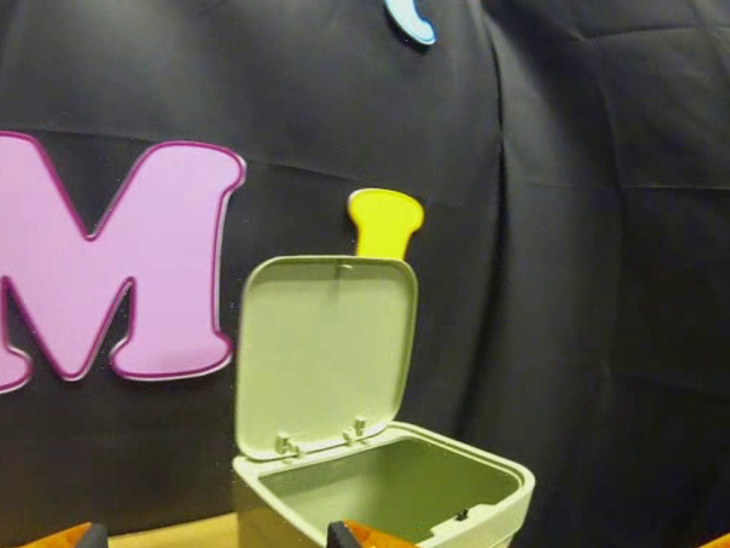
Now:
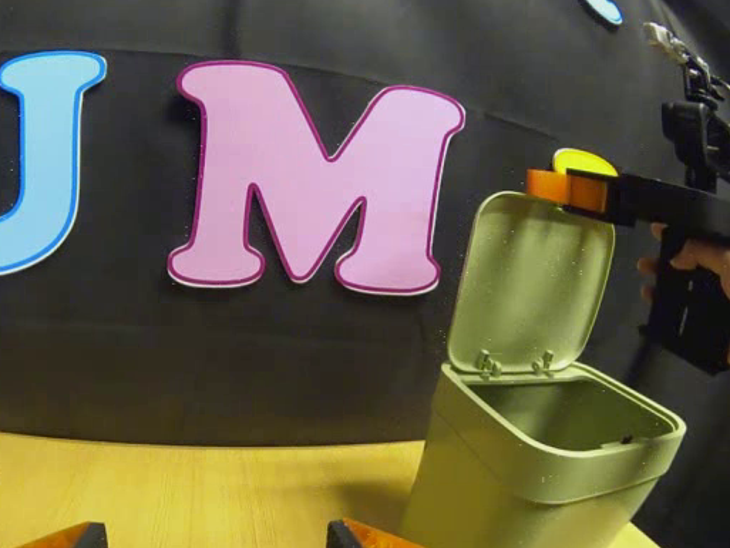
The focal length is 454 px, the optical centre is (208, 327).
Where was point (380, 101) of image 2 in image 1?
[146, 163]
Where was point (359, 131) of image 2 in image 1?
[121, 201]
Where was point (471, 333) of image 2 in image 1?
[263, 415]
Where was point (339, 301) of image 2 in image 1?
[123, 391]
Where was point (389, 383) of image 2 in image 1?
[198, 467]
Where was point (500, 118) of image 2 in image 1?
[286, 166]
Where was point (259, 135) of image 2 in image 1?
[7, 219]
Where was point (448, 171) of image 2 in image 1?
[229, 234]
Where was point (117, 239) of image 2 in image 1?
out of view
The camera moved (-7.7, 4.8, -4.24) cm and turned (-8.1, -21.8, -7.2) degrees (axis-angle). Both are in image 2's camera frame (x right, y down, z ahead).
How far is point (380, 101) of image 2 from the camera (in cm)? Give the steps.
Same point in image 1: (146, 163)
Lens distortion: too large to triangulate
Depth by eye: about 46.4 cm
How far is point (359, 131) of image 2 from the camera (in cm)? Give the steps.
Same point in image 1: (121, 201)
Lens distortion: too large to triangulate
Depth by eye: about 48.0 cm
